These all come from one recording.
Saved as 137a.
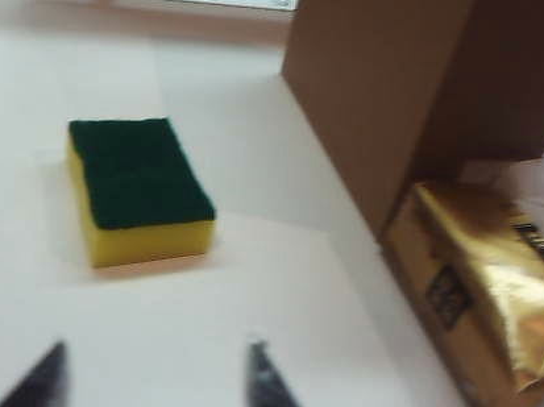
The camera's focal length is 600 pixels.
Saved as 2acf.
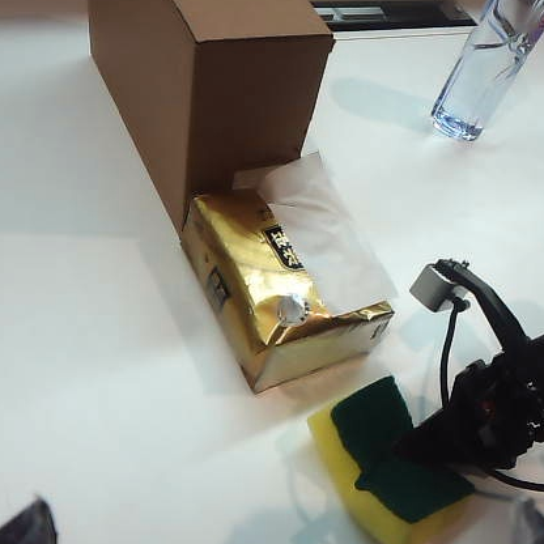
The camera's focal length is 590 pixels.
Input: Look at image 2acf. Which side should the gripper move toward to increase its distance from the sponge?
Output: Left.
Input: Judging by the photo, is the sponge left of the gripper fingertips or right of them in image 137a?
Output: Left.
